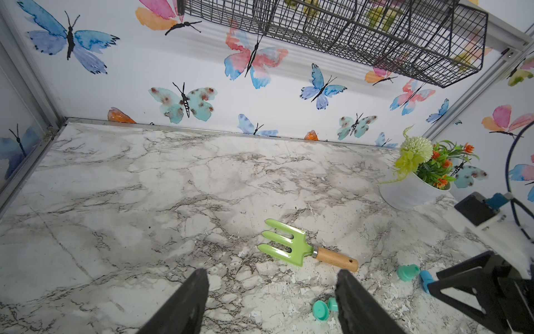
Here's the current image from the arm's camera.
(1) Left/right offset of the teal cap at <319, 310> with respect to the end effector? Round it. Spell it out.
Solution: right eight centimetres
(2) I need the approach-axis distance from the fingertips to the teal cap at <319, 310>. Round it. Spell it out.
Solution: twelve centimetres
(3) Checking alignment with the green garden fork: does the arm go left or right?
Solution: right
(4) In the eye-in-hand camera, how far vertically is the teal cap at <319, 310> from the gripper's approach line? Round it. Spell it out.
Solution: down twenty-four centimetres
